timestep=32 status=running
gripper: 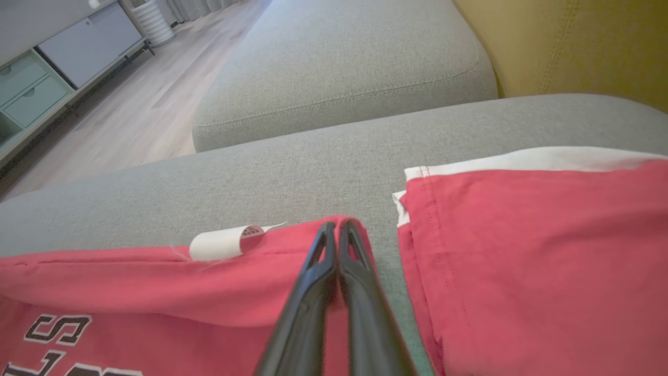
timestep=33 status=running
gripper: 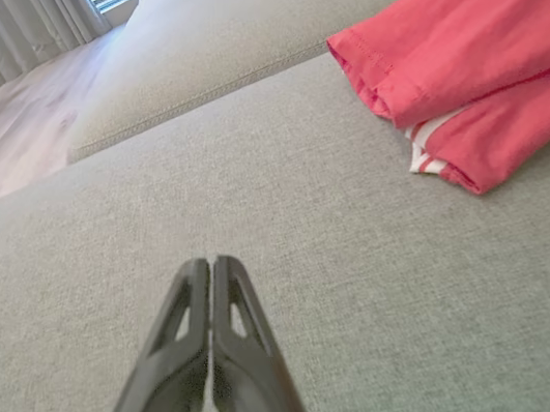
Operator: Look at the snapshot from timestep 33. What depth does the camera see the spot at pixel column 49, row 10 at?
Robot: 347 centimeters
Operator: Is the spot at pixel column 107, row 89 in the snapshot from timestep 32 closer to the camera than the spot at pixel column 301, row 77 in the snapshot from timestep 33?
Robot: no
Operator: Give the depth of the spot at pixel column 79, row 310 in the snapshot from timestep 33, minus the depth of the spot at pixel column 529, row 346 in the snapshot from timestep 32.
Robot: 15 centimeters
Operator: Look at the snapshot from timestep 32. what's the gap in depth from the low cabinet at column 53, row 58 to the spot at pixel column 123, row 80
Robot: 53 centimeters
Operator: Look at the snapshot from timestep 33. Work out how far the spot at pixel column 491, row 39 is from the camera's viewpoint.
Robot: 25 centimeters
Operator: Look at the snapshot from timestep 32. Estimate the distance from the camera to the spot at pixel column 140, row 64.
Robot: 230 centimeters
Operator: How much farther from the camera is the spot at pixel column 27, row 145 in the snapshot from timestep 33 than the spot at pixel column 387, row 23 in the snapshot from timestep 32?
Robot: 154 centimeters
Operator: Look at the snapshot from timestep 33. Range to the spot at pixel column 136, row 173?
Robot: 36 centimeters
